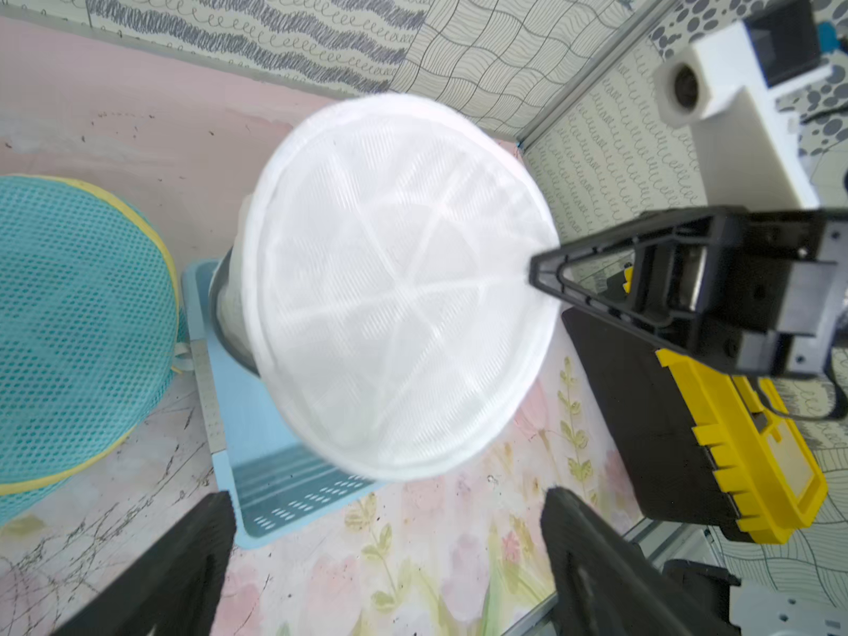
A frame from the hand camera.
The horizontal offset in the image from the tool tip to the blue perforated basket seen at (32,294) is 0.214 metres to the left.
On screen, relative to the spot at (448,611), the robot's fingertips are higher.
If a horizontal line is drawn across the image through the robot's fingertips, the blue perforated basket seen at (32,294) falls above it.
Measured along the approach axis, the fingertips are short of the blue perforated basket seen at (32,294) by 0.134 metres.
